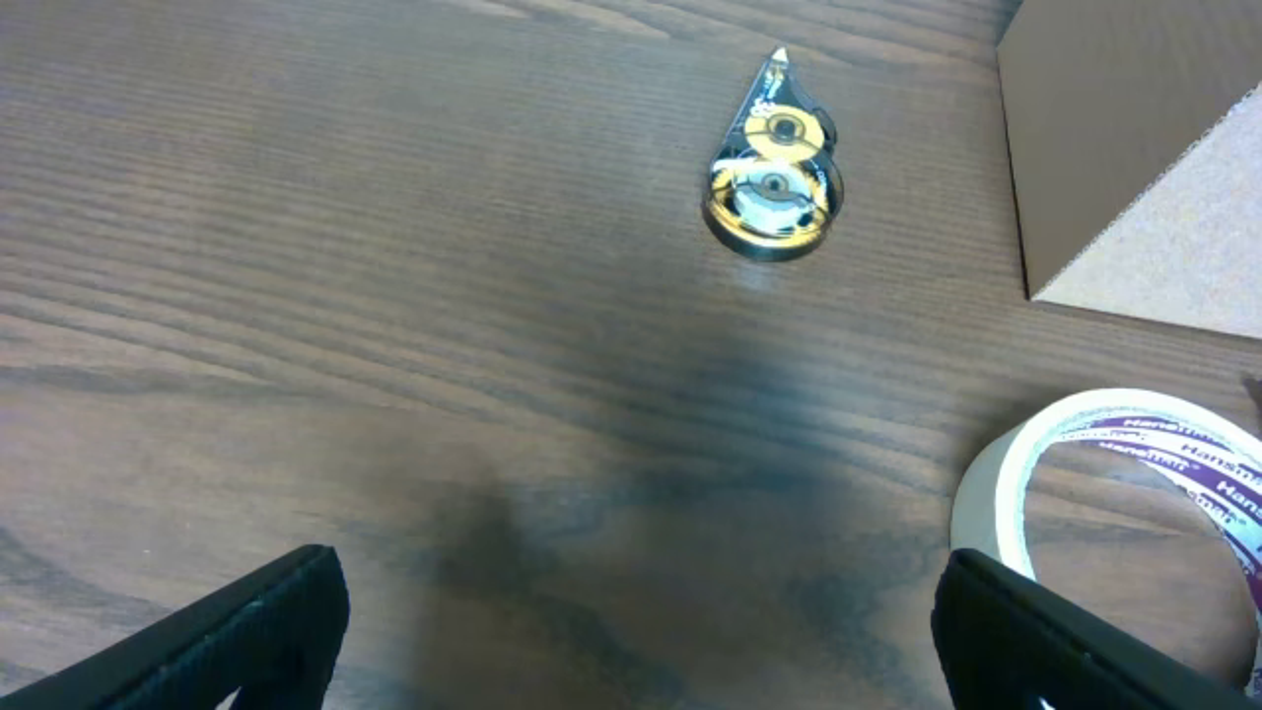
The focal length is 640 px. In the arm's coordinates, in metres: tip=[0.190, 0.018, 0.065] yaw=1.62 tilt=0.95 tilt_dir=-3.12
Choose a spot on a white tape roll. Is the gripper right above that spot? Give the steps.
White tape roll: at (1176, 436)
Going straight down, the gripper lands at: (618, 630)
Error right in the picture ≈ 0.152 m
Error up in the picture ≈ 0.049 m
Picture right, in the arm's axes = (cos(yaw), sin(yaw)) = (cos(1.62), sin(1.62)) = (-0.049, 0.999)
Picture up, in the arm's axes = (-sin(yaw), cos(yaw)) = (-0.999, -0.049)
Move = error right · picture right + error up · picture up = 0.152 · (-0.049, 0.999) + 0.049 · (-0.999, -0.049) = (-0.056, 0.149) m
Goal = tip + move = (0.190, 0.018) + (-0.056, 0.149) = (0.134, 0.167) m
Length of the move = √((-0.056)² + 0.149²) = 0.159 m
Lined up (within 0.02 m)? 0.159 ≥ 0.02, so no
